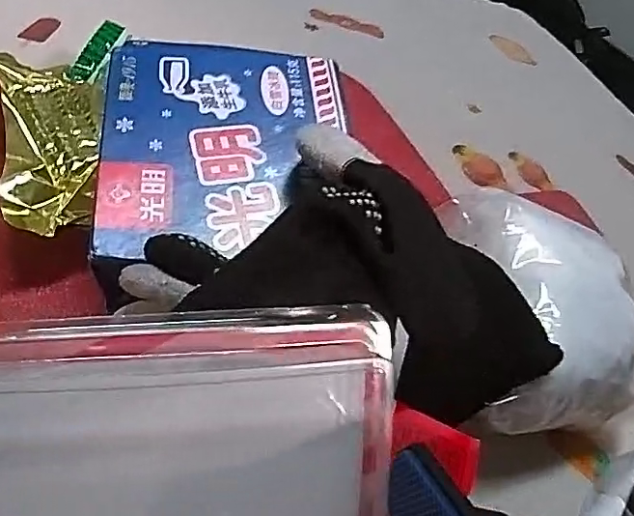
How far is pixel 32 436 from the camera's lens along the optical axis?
0.097 meters

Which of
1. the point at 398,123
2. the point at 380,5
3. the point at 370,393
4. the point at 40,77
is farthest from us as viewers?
the point at 380,5

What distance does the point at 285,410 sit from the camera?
0.116 meters

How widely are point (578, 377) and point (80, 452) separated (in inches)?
7.02

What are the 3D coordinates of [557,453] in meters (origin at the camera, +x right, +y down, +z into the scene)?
(0.117, 0.086, 0.252)

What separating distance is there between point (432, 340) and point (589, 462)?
0.156 meters

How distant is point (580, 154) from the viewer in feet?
1.460

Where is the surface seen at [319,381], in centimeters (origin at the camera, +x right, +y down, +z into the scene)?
(0.1, 2.5, 11.9)

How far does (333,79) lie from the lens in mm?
199

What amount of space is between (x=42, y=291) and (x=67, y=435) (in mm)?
137

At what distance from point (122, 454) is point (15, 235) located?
0.545ft

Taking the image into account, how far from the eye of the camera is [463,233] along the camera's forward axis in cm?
23.9

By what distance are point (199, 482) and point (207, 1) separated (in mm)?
403

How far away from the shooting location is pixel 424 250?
159 millimetres

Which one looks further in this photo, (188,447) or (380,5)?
(380,5)

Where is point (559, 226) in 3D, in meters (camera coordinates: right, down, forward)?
(0.109, -0.014, 0.248)

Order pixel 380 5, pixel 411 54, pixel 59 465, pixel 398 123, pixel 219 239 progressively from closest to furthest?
pixel 59 465, pixel 219 239, pixel 398 123, pixel 411 54, pixel 380 5

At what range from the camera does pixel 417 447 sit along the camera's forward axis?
0.374 ft

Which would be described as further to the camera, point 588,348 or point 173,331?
point 588,348

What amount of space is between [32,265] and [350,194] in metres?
0.150

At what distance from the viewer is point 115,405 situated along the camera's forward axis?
103mm

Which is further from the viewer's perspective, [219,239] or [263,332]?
[219,239]

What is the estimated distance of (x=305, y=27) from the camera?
0.436 meters
